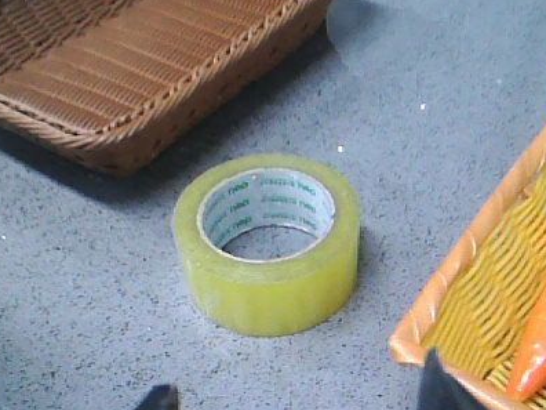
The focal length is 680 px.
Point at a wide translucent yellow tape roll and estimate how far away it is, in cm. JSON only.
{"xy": [255, 297], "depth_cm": 37.3}
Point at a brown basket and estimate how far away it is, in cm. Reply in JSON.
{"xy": [98, 53], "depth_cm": 60.7}
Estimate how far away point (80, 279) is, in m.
0.437
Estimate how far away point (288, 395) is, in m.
0.370
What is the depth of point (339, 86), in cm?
57.5
